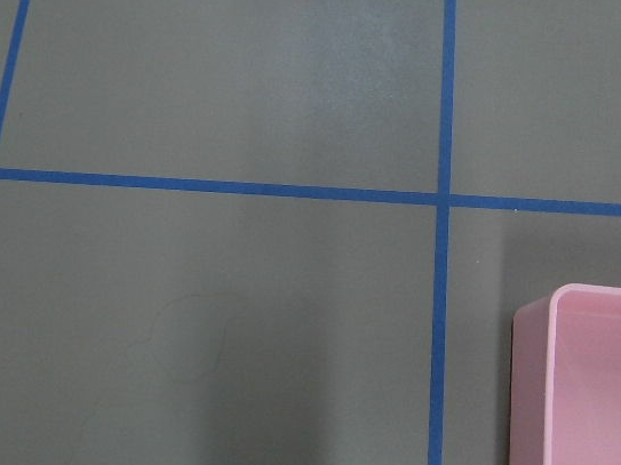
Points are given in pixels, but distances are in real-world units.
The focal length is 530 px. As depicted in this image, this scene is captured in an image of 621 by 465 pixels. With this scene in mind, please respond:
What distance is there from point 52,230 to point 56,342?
0.316ft

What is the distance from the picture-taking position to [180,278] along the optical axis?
44.1cm

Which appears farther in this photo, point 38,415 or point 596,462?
point 38,415

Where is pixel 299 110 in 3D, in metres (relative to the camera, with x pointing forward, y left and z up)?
(0.459, 0.010, 0.107)

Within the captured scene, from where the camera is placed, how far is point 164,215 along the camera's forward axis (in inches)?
17.76

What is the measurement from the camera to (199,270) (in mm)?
441

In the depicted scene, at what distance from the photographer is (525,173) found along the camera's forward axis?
1.435 ft

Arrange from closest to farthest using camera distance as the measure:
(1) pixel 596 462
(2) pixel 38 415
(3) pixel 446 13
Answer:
(1) pixel 596 462, (2) pixel 38 415, (3) pixel 446 13

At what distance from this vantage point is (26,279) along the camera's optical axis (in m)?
0.449

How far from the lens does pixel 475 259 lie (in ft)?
1.405

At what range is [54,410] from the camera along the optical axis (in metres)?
0.429

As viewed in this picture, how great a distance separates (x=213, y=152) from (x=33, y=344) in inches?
8.71

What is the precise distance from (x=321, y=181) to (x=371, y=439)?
20.8 centimetres

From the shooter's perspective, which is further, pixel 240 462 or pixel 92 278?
pixel 92 278

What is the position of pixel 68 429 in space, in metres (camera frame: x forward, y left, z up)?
(0.426, 0.196, -0.159)

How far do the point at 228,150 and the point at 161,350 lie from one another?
0.177 meters

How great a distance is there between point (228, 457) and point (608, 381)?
0.964 feet

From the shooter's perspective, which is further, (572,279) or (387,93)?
(387,93)

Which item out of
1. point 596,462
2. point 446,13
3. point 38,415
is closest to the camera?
point 596,462

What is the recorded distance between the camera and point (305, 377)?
421 millimetres

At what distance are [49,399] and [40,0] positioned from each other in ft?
1.214

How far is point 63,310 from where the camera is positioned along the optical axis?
0.443m

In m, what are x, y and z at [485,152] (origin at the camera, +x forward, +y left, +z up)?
(0.442, -0.145, 0.067)
